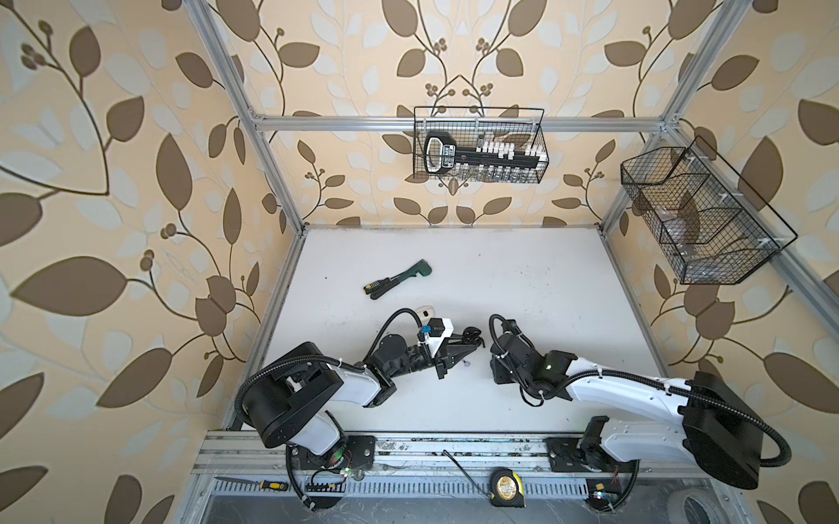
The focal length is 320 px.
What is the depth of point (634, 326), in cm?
97.1
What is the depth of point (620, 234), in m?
1.186
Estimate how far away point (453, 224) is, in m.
1.258
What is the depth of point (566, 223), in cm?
125.6
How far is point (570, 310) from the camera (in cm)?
100.2
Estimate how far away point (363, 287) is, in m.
1.029
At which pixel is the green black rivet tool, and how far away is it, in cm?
(422, 269), 108.6 cm
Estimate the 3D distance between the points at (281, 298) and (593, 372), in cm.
92.0
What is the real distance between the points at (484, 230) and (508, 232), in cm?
9.2
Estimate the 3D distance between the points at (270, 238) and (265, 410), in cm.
75.1
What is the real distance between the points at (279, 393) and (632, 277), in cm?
114.9
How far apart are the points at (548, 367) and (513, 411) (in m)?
0.275
